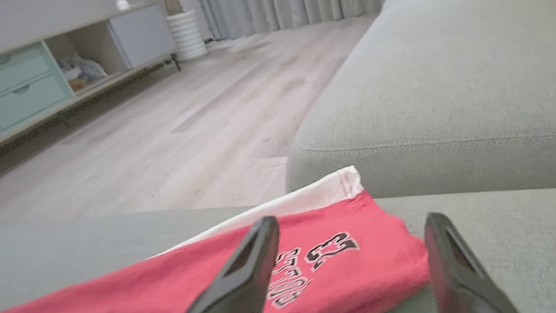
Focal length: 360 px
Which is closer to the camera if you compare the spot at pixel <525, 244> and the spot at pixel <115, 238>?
spot at pixel <525, 244>
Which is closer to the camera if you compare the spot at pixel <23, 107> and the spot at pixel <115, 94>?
spot at pixel <23, 107>
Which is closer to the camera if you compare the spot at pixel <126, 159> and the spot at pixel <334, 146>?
spot at pixel <334, 146>
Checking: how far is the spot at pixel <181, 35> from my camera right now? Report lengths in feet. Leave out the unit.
10.4
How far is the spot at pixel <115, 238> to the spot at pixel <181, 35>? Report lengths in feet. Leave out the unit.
10.0
